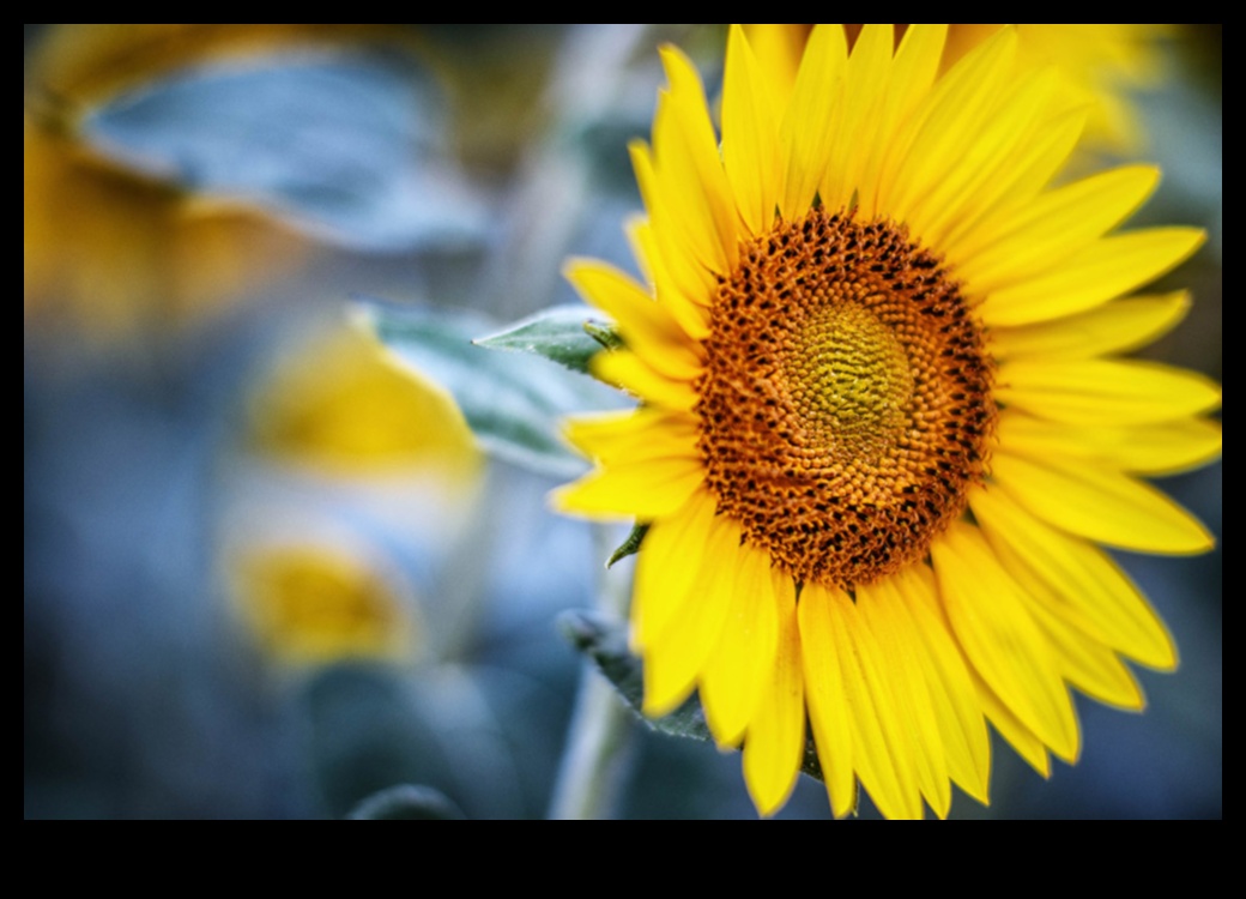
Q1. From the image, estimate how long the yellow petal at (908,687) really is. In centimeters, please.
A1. 6.1 centimeters, roughly.

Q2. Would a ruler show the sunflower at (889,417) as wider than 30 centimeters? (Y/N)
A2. N

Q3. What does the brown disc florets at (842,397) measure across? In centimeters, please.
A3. Maybe 9.4 centimeters.

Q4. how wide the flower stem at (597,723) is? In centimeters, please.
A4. My estimate is 1.7 centimeters.

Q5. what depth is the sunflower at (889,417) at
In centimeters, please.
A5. That's 45.0 centimeters.

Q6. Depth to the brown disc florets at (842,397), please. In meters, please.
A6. Depth: 0.443 meters.

